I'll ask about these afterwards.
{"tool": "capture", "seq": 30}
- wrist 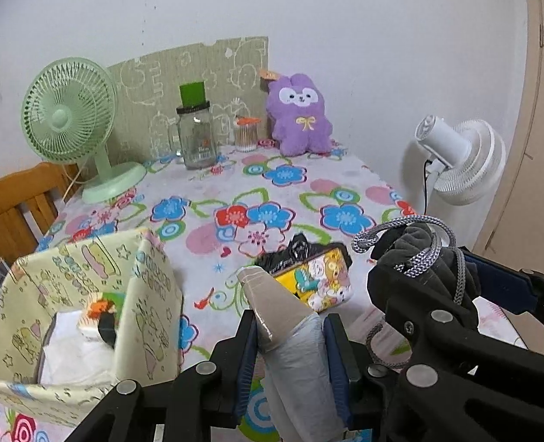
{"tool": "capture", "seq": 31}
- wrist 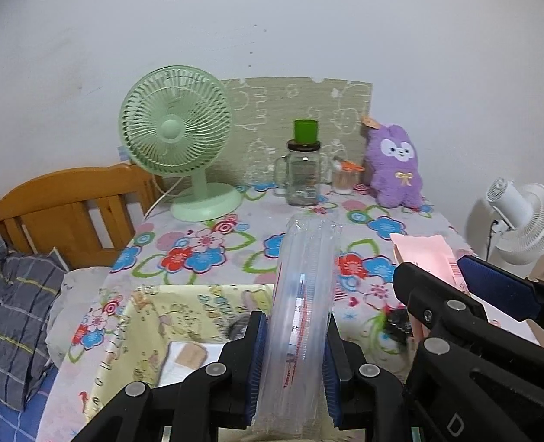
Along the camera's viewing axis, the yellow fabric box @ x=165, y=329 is 10.5 in out.
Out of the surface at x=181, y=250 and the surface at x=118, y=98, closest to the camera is the surface at x=181, y=250.
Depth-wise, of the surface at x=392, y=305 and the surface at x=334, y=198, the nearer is the surface at x=392, y=305.
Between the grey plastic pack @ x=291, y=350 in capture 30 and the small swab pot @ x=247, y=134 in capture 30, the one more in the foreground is the grey plastic pack.
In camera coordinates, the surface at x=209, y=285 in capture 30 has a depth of 11.2 in.
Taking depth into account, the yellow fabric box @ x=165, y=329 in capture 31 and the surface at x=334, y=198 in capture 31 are 18.7 in apart.
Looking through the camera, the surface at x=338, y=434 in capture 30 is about 3.2 in away.
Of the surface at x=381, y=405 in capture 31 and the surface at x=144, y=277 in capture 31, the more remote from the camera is the surface at x=144, y=277 in capture 31.
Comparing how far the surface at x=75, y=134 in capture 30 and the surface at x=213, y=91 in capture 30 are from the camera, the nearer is the surface at x=75, y=134 in capture 30.
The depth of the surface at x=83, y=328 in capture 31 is 11.9 in.
